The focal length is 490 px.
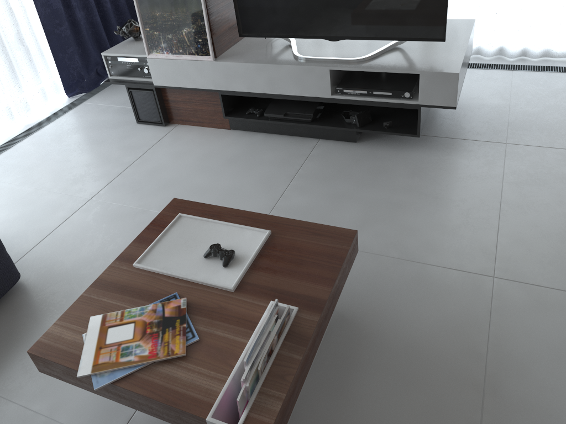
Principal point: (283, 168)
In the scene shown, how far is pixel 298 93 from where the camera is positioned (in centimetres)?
285

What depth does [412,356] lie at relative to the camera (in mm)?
1692

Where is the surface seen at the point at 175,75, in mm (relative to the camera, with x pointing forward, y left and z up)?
(3140, 691, 596)

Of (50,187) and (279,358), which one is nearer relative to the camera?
(279,358)

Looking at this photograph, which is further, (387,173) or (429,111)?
(429,111)

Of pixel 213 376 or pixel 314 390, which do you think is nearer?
pixel 213 376

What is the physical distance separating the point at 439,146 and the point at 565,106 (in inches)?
36.2

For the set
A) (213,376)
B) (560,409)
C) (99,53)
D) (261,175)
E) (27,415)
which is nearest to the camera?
(213,376)

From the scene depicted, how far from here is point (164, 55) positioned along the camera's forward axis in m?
3.09

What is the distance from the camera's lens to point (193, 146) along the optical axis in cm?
314

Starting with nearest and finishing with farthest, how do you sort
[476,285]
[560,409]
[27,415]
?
[560,409] → [27,415] → [476,285]

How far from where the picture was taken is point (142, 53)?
3.25 m

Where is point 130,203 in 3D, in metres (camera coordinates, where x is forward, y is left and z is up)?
(2.68, 0.84, -0.19)

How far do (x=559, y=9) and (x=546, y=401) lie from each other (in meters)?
2.88

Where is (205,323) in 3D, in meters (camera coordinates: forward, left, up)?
(1.48, 0.23, -0.47)

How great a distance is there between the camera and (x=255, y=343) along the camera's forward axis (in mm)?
1331

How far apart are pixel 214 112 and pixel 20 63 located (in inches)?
64.5

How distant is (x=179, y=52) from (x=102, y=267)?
1.43 m

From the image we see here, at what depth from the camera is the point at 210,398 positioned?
1274 mm

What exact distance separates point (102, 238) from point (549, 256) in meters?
2.04

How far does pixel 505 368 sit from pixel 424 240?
66 centimetres

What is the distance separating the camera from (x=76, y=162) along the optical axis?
124 inches

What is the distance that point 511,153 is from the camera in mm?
2666
